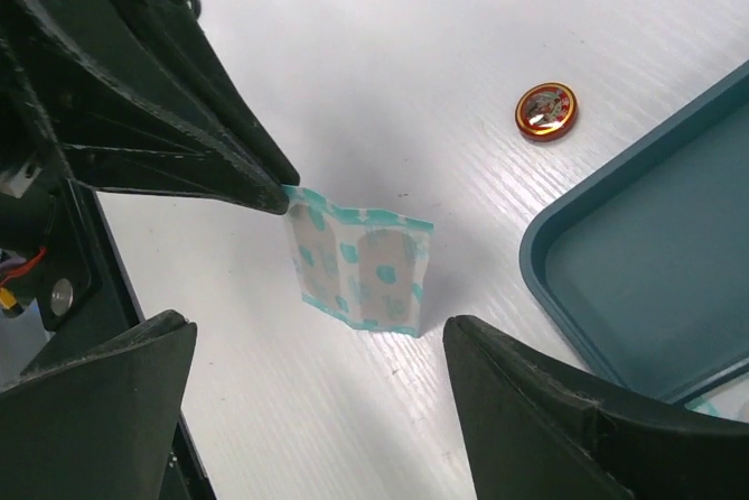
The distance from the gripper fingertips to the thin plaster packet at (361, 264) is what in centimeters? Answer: 4.8 cm.
